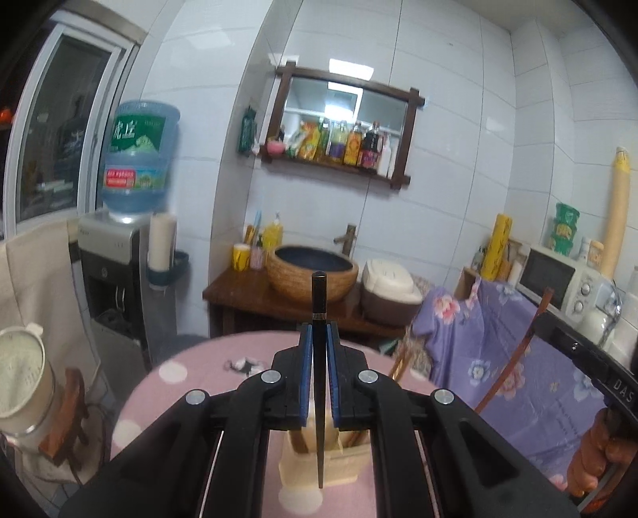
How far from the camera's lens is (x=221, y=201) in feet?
2.874

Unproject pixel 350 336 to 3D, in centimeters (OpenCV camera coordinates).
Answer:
(12.2, 27.5, 94.1)

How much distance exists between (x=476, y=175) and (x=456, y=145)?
210 millimetres

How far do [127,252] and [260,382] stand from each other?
75.1 cm

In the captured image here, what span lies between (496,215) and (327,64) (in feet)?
4.292

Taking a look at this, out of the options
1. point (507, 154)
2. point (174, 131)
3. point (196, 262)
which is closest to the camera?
point (174, 131)

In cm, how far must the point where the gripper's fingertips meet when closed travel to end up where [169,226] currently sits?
70.1

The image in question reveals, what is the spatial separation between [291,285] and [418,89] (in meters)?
1.222

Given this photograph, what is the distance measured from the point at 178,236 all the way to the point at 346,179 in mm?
825

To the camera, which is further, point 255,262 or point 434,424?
point 255,262

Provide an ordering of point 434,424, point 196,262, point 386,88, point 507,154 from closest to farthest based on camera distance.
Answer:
point 434,424 → point 196,262 → point 386,88 → point 507,154

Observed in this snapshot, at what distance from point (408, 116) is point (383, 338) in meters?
1.082

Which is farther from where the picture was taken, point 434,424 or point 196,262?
point 196,262

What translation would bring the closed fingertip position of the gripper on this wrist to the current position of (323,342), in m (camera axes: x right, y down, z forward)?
(0.002, 0.001, -0.019)

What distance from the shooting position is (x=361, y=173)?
42.06 inches

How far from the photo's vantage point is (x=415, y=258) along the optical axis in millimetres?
1289

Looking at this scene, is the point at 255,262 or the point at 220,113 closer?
the point at 220,113

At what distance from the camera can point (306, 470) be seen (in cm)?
23.4

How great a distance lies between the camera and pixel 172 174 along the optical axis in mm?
772

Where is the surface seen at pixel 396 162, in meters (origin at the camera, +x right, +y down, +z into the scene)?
(0.381, -0.521, 1.100)

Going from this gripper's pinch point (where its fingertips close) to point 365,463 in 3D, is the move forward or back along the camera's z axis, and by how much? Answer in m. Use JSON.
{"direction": "forward", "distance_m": 0.145}

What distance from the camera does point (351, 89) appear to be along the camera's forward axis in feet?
3.320

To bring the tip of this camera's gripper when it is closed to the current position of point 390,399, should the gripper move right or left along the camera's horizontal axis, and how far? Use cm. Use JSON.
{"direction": "right", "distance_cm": 2.2}

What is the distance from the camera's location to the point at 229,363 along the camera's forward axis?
54.1 cm

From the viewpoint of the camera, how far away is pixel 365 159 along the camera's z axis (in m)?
1.023

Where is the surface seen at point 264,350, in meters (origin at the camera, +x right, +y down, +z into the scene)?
(-0.148, 0.224, 0.624)

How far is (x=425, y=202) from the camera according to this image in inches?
46.90
